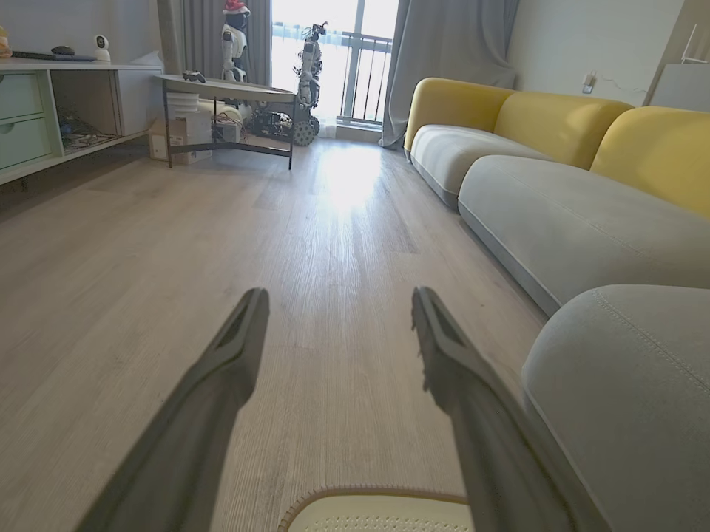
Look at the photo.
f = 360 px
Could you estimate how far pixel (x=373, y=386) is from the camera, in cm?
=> 79.3 cm
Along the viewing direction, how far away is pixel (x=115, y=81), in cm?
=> 171.1 cm
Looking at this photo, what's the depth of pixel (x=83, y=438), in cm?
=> 59.7 cm
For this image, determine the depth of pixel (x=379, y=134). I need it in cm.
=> 378.0 cm
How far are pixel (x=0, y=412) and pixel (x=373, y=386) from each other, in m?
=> 0.689 m
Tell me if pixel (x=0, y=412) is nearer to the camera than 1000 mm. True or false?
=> true
